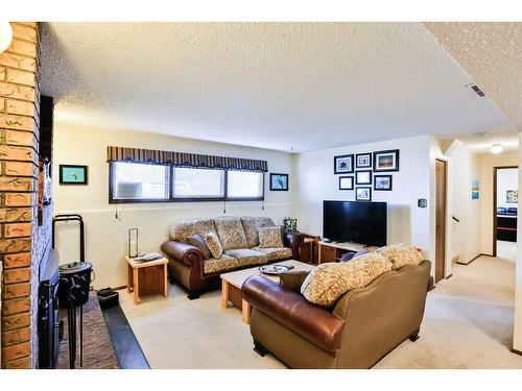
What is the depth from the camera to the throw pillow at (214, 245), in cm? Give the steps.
Edges: (207, 232), (219, 258)
Physical size across the view ~ 41.3 cm
Size in the image = sqrt((219 - 207)**2 + (258 - 232)**2) = 29 px
Focal length ~ 270 px
Depth = focal length * physical size / size in the image = 270 * 41.3 / 29 = 384.5 cm
